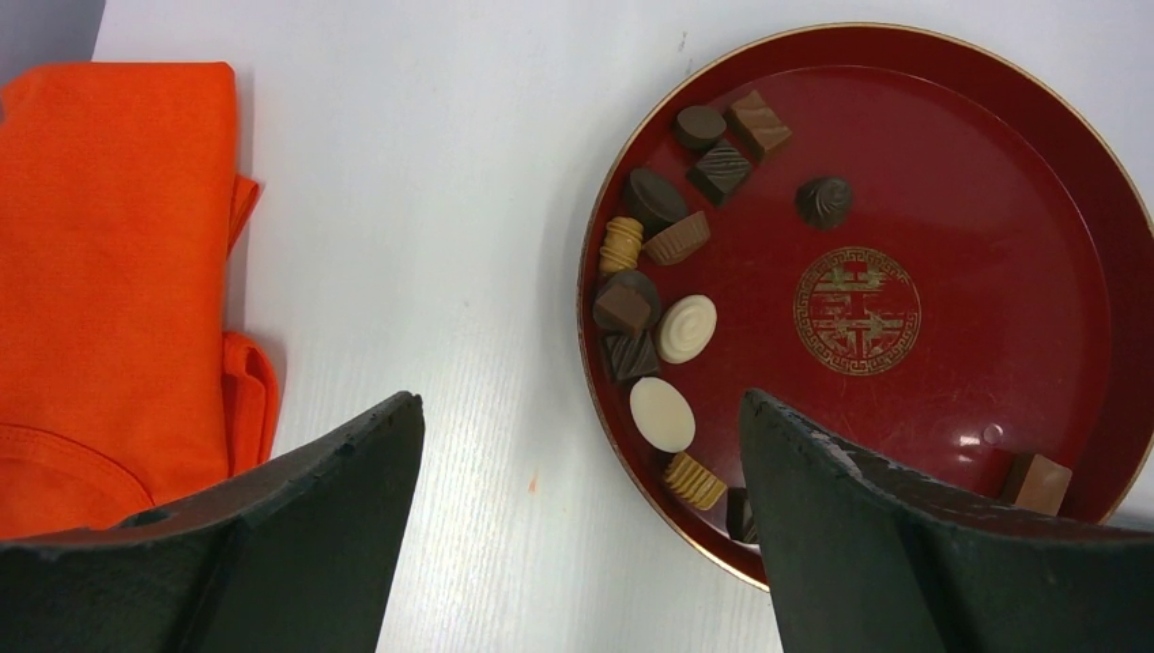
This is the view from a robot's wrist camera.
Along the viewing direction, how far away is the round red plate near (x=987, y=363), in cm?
31.5 centimeters.
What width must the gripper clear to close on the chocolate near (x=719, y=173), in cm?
2.8 centimeters.
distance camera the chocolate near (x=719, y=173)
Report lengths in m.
0.310 meters.
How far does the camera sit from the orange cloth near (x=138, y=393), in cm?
28.9 centimeters.
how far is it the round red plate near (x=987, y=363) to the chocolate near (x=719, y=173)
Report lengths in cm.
17.8 centimeters.
